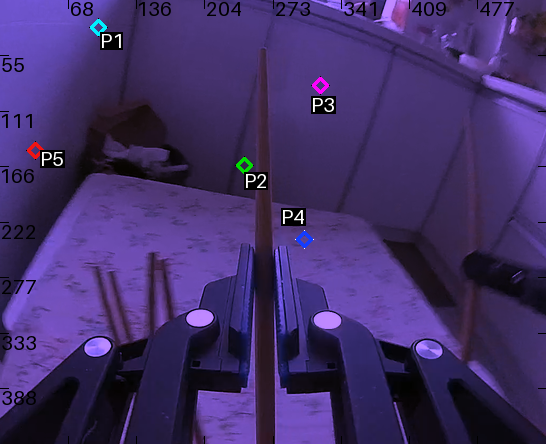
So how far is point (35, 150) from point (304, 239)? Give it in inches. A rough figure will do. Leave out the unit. 20
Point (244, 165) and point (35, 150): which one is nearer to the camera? point (35, 150)
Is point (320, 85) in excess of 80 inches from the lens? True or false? false
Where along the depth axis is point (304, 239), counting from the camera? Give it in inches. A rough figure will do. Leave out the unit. 23
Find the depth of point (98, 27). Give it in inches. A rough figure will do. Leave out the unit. 22
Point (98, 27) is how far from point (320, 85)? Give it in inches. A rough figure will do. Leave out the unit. 26
